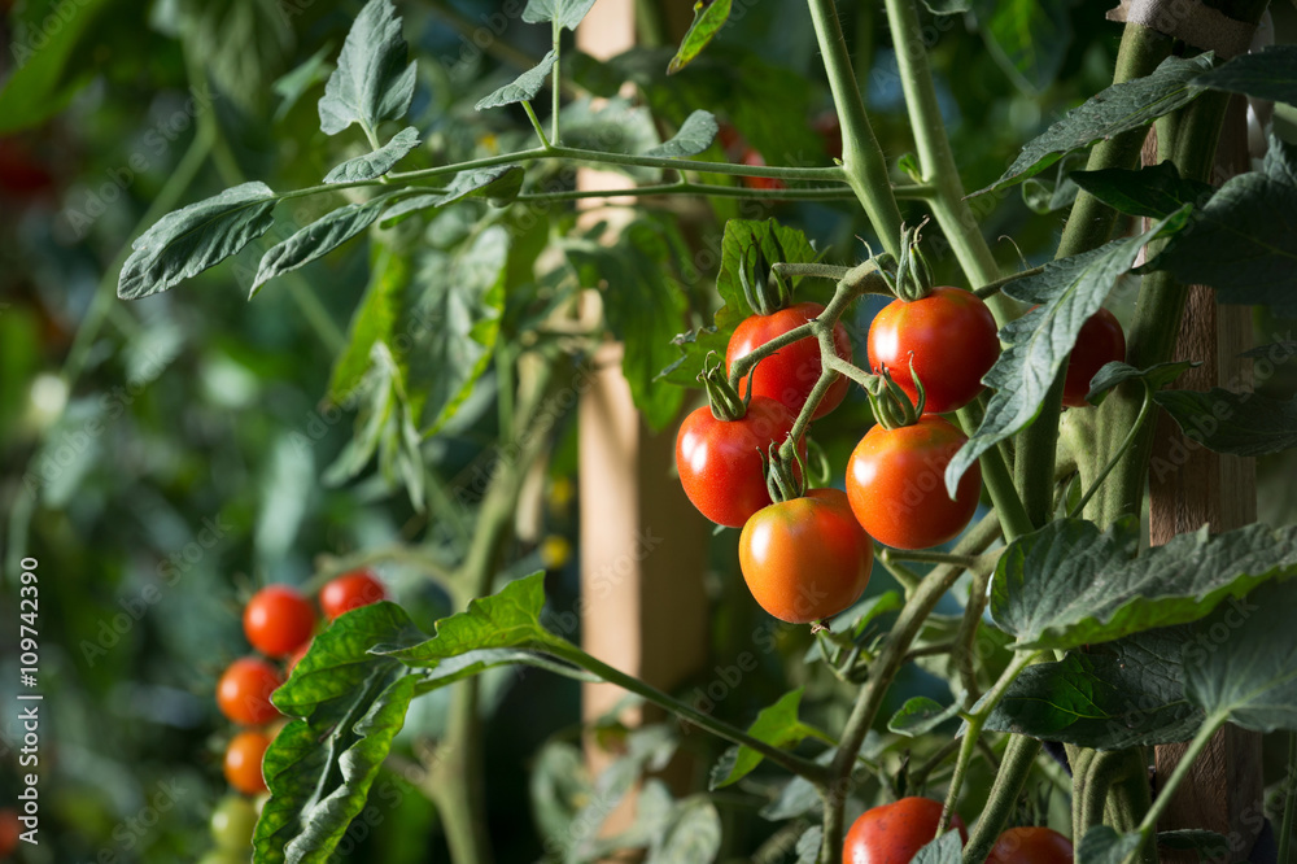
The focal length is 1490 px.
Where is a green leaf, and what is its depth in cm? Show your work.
Location: (1047, 336)
Opposite edges: (946, 487), (1179, 212)
Size in the image = sqrt((1179 - 946)^2 + (487 - 212)^2) = 360 px
Actual size ≈ 10.8 cm
Distance = focal length * actual size / size in the image = 1490 * 10.8 / 360 = 44.7 cm
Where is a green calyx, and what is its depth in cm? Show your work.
Location: (764, 279)
Opposite edges: (758, 241), (771, 314)
Size in the image = sqrt((771 - 758)^2 + (314 - 241)^2) = 74 px
Actual size ≈ 2.6 cm
Distance = focal length * actual size / size in the image = 1490 * 2.6 / 74 = 52.4 cm
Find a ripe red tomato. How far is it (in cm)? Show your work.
Location: (806, 557)
Opposite edges: (749, 589), (859, 526)
Size in the image = sqrt((859 - 749)^2 + (589 - 526)^2) = 127 px
Actual size ≈ 4.3 cm
Distance = focal length * actual size / size in the image = 1490 * 4.3 / 127 = 50.4 cm
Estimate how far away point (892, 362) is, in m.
0.49
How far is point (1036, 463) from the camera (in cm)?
52.5
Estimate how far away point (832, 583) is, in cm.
50.3
